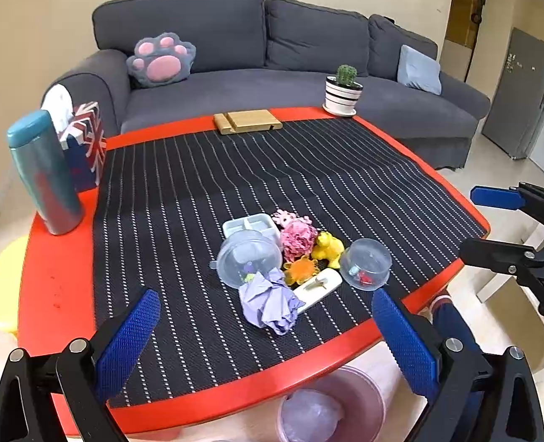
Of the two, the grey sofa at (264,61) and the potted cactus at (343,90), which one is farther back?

The grey sofa

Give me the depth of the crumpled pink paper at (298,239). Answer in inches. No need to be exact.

Roughly 10 inches

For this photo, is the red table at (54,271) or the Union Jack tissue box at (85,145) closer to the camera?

The red table

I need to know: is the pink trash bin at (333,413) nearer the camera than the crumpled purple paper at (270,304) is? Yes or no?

No

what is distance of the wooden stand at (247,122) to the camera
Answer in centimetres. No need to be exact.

Roughly 49 centimetres

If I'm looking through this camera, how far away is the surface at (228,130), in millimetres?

Roughly 471 millimetres

